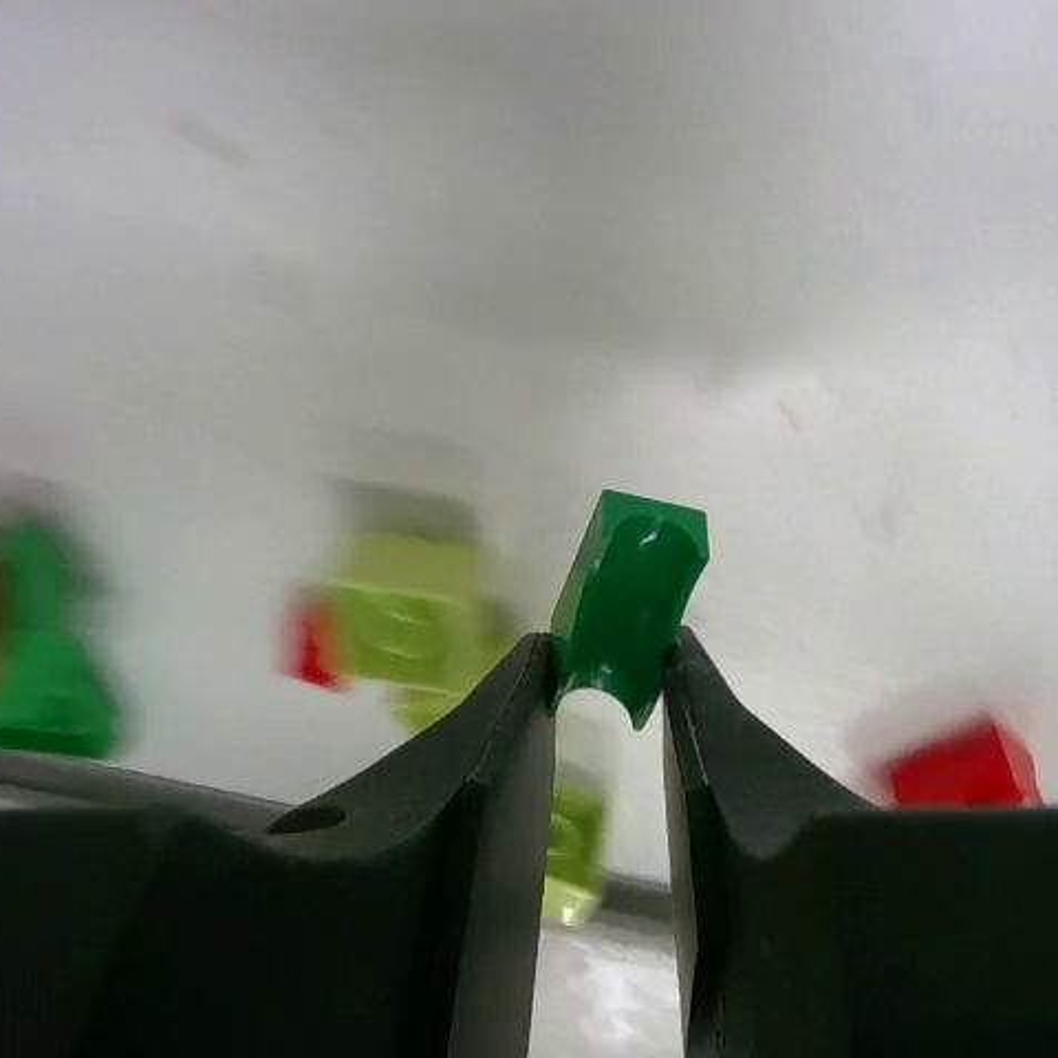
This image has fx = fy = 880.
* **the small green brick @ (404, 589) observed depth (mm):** 186
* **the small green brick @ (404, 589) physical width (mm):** 30
